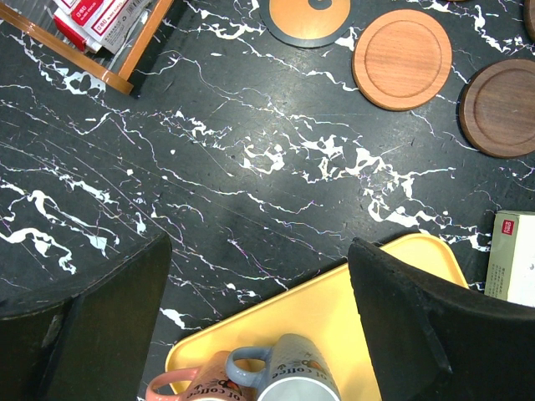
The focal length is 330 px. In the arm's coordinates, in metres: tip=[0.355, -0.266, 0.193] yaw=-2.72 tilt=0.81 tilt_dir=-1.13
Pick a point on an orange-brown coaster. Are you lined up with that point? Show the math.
Orange-brown coaster: at (402, 58)
Going straight down, the gripper lands at: (264, 210)
Error right in the picture ≈ 0.127 m
Error up in the picture ≈ 0.142 m
Picture right, in the arm's axes = (cos(yaw), sin(yaw)) = (cos(-2.72), sin(-2.72)) = (-0.912, -0.409)
Picture up, in the arm's axes = (-sin(yaw), cos(yaw)) = (0.409, -0.912)
Move = error right * picture right + error up * picture up = 0.127 * (-0.912, -0.409) + 0.142 * (0.409, -0.912) = (-0.058, -0.181) m
Target = tip + move = (0.355, -0.266) + (-0.058, -0.181) = (0.297, -0.447) m
Length of the move = sqrt((-0.058)^2 + (-0.181)^2) = 0.190 m
Lined up (within 0.02 m)? 0.190 >= 0.02, so no
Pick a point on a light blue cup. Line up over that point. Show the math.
Light blue cup: at (294, 375)
Going straight down, the gripper lands at: (264, 210)
Error right in the picture ≈ 0.025 m
Error up in the picture ≈ -0.118 m
Picture right, in the arm's axes = (cos(yaw), sin(yaw)) = (cos(-2.72), sin(-2.72)) = (-0.912, -0.409)
Picture up, in the arm's axes = (-sin(yaw), cos(yaw)) = (0.409, -0.912)
Move = error right * picture right + error up * picture up = 0.025 * (-0.912, -0.409) + (-0.118) * (0.409, -0.912) = (-0.071, 0.097) m
Target = tip + move = (0.355, -0.266) + (-0.071, 0.097) = (0.284, -0.169) m
Length of the move = sqrt((-0.071)^2 + 0.097^2) = 0.120 m
Lined up to begin with (within 0.02 m)? 0.120 >= 0.02, so no
